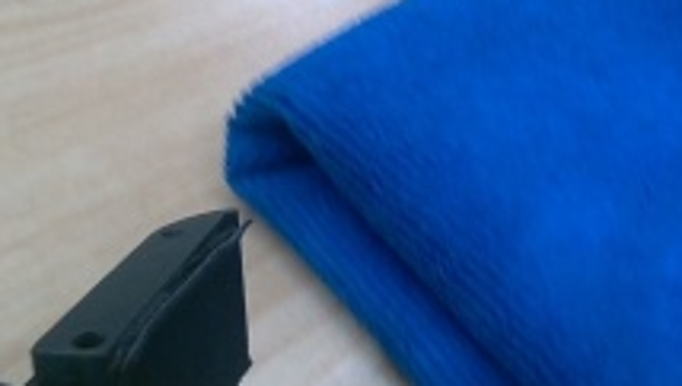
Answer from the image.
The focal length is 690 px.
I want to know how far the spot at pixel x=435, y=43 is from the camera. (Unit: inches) 5.8
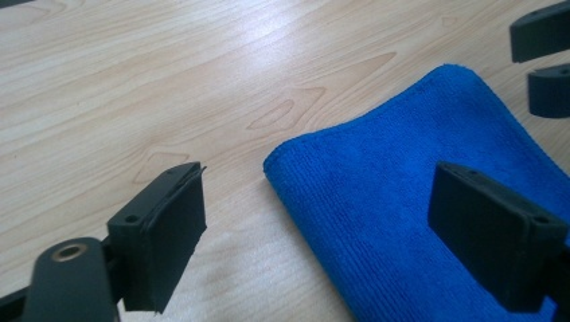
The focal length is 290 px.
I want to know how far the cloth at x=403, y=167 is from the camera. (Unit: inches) 6.5
